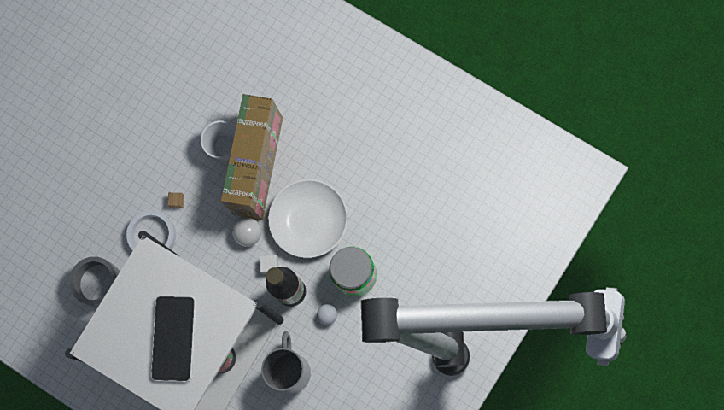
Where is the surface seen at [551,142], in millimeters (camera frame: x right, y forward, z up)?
(374, 2845, 124)

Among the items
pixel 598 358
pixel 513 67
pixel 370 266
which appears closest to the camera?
pixel 598 358

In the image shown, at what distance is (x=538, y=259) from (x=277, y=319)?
20.44 inches

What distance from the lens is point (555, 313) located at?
7.140 ft

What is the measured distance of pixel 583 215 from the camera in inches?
110.71

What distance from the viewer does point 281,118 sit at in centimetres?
287.9

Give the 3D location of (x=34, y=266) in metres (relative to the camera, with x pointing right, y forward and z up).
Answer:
(-0.657, 2.887, -0.122)

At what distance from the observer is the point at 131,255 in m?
2.590

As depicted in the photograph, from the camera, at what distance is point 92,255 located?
2.881 meters

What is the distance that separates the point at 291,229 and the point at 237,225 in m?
0.110

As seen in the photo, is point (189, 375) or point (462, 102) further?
point (462, 102)

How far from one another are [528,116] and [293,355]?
663 millimetres

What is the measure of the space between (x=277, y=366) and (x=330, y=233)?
0.281 metres

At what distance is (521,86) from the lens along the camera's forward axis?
146.94 inches

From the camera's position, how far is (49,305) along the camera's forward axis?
2870 millimetres

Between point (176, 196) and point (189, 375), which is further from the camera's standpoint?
point (176, 196)

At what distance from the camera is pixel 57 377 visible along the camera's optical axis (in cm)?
284.1
